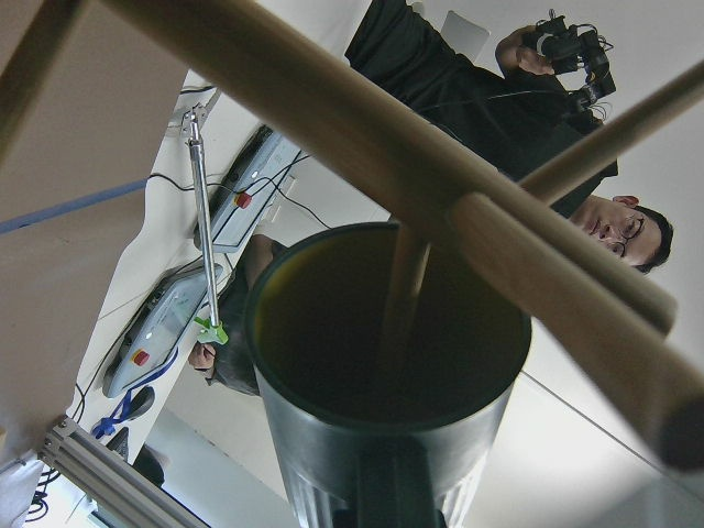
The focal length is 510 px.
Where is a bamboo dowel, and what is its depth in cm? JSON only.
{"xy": [646, 378], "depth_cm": 7.6}
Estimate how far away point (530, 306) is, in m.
0.09
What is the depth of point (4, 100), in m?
0.12
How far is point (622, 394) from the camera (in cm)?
7.8
